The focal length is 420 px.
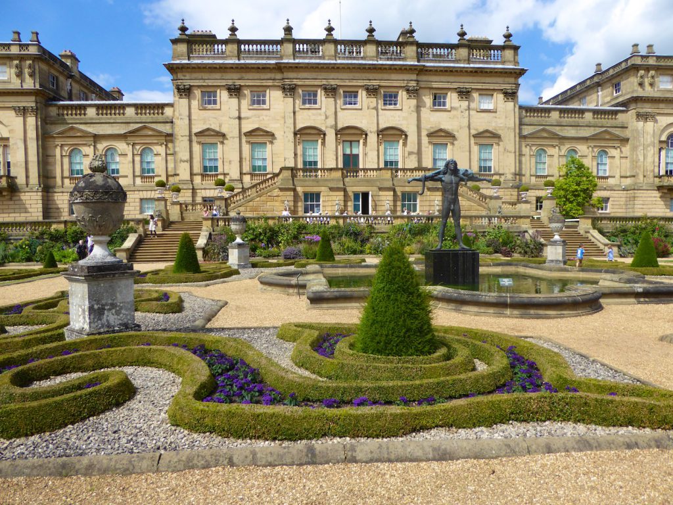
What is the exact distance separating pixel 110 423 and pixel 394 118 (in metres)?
32.8

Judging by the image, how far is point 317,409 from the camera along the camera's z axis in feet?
12.9

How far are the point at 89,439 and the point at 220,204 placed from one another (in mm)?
24037

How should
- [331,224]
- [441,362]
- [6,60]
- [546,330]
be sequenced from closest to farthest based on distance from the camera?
[441,362]
[546,330]
[331,224]
[6,60]

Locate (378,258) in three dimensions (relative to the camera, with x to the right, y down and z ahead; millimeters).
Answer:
(2165, 285, 21484)

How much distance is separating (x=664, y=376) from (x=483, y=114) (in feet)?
108

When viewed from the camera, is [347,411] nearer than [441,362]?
Yes

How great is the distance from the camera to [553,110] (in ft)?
117

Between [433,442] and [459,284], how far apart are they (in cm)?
906

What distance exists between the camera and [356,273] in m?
14.7

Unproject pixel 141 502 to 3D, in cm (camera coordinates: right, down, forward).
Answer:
(-138, 177, 298)

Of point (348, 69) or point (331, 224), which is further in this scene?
point (348, 69)

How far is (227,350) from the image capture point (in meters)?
5.97

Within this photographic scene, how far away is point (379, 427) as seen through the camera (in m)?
3.84

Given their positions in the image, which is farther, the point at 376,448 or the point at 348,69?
the point at 348,69

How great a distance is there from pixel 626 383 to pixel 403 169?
26737mm

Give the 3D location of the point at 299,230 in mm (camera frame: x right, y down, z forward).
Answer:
(-2139, -1268, 24234)

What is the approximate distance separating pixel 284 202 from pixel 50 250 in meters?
13.5

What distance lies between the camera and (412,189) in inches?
1183

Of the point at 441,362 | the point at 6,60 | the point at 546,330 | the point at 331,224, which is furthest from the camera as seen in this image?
the point at 6,60

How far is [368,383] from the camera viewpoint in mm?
4469

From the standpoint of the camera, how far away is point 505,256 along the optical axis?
22266mm

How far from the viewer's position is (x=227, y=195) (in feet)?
98.9
